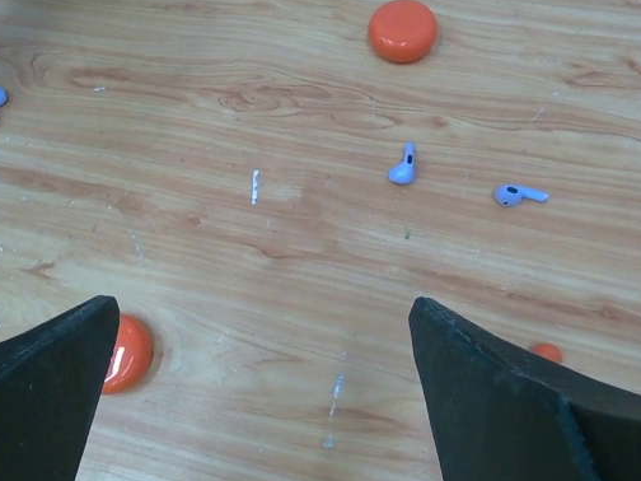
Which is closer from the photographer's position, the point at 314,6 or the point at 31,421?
the point at 31,421

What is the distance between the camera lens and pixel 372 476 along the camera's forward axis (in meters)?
0.275

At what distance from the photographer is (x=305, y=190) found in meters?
0.338

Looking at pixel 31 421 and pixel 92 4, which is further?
pixel 92 4

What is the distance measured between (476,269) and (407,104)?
12.7 cm

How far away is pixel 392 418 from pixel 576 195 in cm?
18.5

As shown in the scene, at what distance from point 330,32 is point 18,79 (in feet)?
0.835

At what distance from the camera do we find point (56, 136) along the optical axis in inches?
14.29

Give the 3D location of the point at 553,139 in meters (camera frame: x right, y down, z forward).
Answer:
(0.156, -0.068, 0.344)

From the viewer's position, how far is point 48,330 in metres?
0.109

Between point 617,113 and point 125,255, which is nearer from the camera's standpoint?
point 125,255

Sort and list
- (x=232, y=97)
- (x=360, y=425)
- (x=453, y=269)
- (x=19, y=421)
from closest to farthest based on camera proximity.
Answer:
(x=19, y=421) < (x=360, y=425) < (x=453, y=269) < (x=232, y=97)

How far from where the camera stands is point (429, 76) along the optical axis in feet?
1.200

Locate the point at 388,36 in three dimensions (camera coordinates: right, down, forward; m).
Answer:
(0.048, -0.146, 0.358)

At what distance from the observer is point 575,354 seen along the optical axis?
295mm

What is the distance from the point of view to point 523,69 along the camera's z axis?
1.196ft

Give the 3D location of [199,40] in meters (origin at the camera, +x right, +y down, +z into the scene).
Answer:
(-0.097, -0.160, 0.388)

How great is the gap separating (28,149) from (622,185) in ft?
1.371

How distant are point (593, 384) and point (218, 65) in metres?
0.355

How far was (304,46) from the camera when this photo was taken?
381 millimetres

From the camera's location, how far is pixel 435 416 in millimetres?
131

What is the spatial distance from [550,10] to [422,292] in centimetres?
24.1

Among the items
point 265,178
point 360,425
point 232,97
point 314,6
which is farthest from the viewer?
point 314,6
